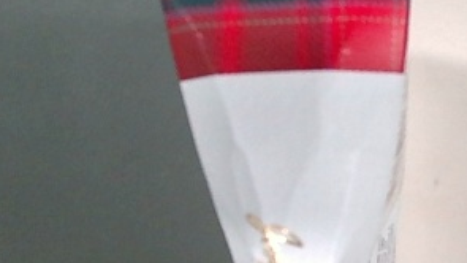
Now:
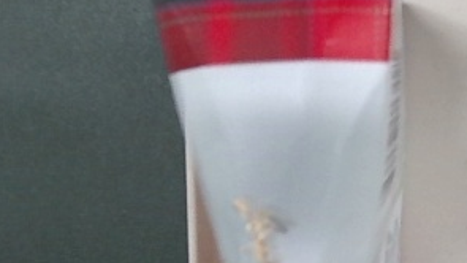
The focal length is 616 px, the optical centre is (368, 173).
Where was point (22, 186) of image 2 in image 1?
hidden
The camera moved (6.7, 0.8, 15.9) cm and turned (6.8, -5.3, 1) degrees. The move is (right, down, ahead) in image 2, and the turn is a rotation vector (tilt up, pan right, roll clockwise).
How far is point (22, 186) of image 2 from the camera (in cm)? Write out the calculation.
Match in image 1: hidden, so can't triangulate
Depth by eye ≈ 21.5 cm
